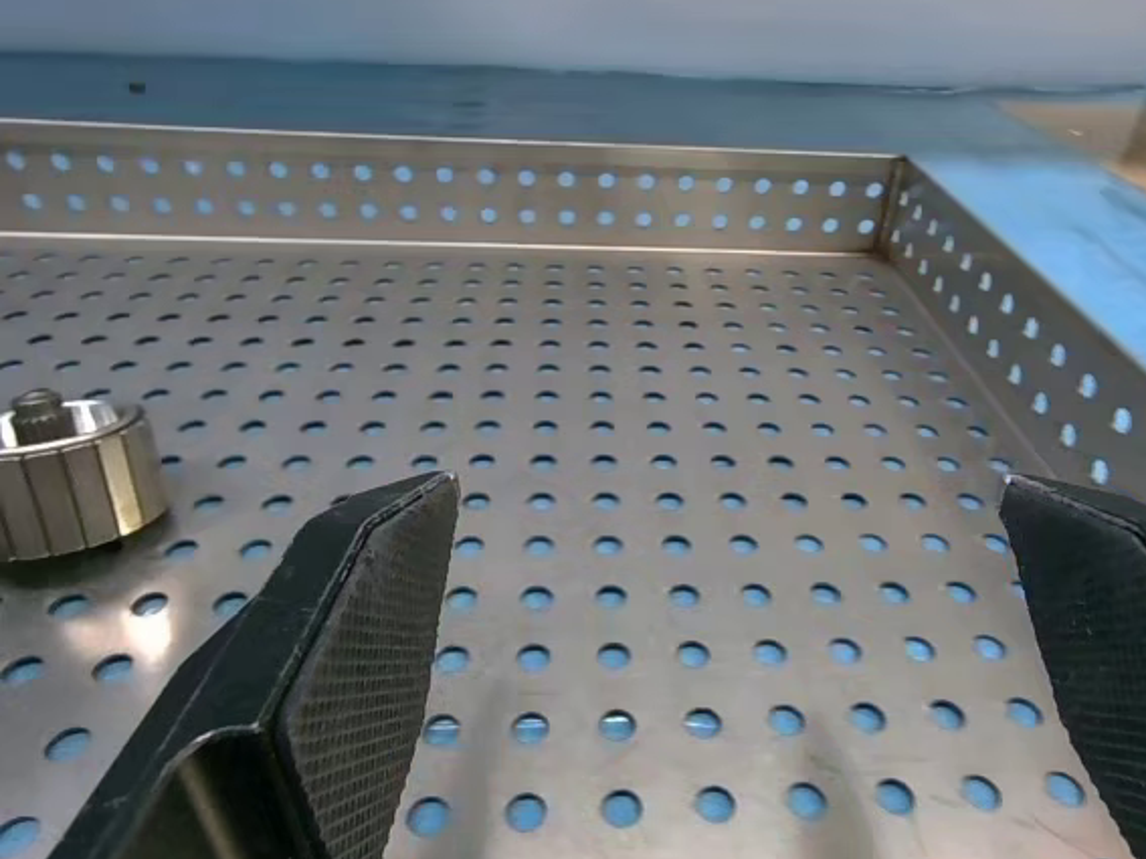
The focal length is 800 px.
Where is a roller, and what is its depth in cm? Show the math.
Pixel: (71, 478)
Edges: (83, 399), (83, 550)
Span in the image = 550 - 399 = 151 px
Physical span ~ 3.4 cm
Distance = focal length * physical span / span in the image = 800 * 3.4 / 151 = 18.0 cm
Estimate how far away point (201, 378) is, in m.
0.229
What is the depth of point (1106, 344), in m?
0.190
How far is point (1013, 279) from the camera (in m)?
0.228
